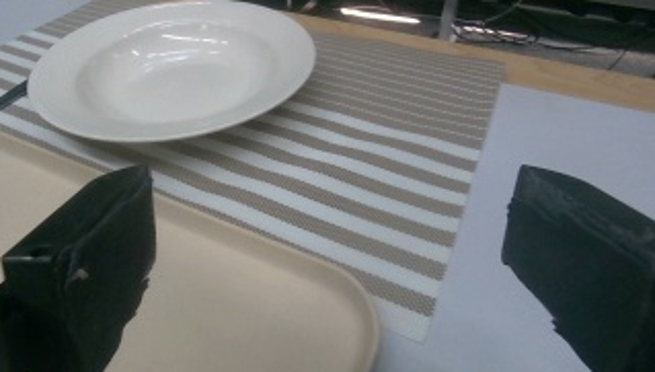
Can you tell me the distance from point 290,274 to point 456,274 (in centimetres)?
8.6

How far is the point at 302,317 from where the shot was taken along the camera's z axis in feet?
0.706

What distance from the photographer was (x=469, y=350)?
21.1 cm

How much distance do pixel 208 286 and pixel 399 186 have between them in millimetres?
132

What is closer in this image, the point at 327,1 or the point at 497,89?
the point at 497,89

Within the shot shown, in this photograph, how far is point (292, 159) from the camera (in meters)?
0.299

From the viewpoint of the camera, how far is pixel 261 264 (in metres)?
0.234

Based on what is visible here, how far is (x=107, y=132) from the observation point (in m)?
0.262

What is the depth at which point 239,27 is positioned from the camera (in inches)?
15.07

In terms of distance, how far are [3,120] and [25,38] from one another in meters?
0.152

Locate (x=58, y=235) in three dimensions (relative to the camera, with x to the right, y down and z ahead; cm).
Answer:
(-3.9, 0.7, 6.2)

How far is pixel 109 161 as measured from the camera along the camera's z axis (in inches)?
11.48

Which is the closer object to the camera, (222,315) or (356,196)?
(222,315)

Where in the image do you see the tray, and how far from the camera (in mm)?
[241,329], 209 mm

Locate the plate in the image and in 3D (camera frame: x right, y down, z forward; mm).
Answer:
[169, 64], at (-137, -105, 372)

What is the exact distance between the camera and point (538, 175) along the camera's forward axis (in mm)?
84

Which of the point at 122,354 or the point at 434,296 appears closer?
the point at 122,354

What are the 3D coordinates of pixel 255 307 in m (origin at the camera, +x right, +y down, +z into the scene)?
(-0.035, 0.059, 0.217)

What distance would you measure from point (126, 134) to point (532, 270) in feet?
0.792
